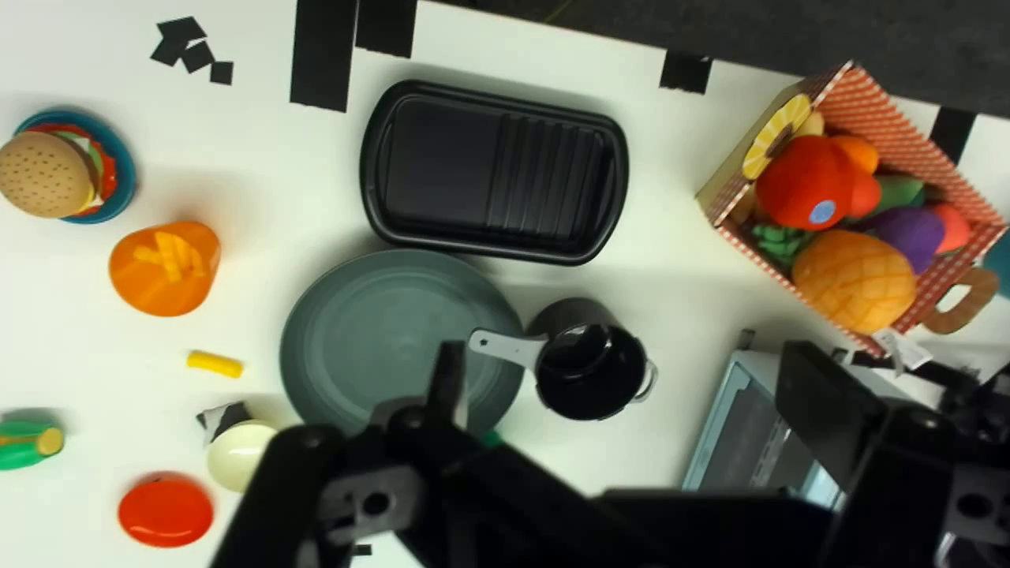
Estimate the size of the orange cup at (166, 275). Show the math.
Actual size: about 8.1 cm
Endpoints: (161, 224), (170, 316)
Size in the image = sqrt((170 - 161)^2 + (316 - 224)^2) = 92 px
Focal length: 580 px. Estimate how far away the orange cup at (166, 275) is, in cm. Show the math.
Depth = focal length * actual size / size in the image = 580 * 8.1 / 92 = 51.1 cm
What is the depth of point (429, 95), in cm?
52.7
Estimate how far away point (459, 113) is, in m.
0.549
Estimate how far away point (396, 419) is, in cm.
11.4
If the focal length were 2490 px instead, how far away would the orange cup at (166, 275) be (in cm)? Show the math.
Depth = focal length * actual size / size in the image = 2490 * 8.1 / 92 = 219.2 cm
